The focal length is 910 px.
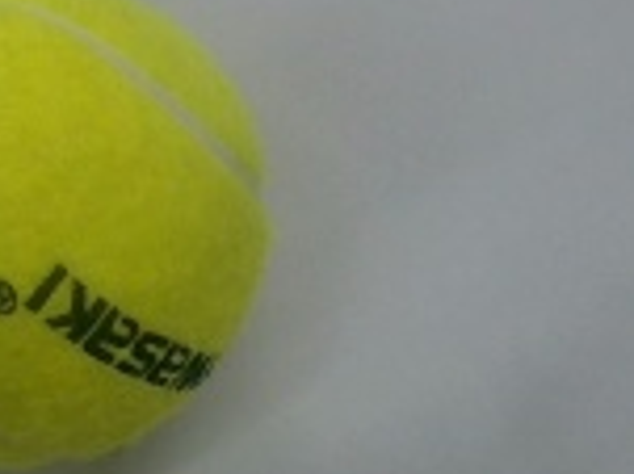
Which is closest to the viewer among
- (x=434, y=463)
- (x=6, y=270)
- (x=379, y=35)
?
(x=6, y=270)

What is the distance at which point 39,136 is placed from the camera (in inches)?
3.67

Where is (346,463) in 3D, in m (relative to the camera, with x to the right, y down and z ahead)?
(0.004, 0.037, 0.155)

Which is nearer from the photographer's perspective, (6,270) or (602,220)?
(6,270)

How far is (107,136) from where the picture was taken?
9.6 cm

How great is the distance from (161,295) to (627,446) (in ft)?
0.336

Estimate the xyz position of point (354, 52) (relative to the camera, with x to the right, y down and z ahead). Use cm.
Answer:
(0.7, -3.6, 17.9)

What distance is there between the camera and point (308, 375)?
15.8 cm

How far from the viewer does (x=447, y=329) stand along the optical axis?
0.548ft

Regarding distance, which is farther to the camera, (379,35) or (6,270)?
(379,35)

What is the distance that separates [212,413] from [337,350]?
24 mm

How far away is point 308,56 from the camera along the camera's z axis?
0.576 feet

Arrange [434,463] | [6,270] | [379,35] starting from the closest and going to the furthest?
[6,270] → [434,463] → [379,35]

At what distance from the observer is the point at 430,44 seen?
0.603ft

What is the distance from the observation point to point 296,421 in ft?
0.507

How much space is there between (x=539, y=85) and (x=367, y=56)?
35 mm

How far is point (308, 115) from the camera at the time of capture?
6.77 inches

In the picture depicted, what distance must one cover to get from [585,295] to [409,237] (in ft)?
0.111

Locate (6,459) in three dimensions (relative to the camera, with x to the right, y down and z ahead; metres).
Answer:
(-0.039, 0.028, 0.111)

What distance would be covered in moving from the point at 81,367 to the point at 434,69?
0.108 meters

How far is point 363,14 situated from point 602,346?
0.249 ft

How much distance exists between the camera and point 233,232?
110mm

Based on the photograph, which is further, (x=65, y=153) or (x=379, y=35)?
(x=379, y=35)
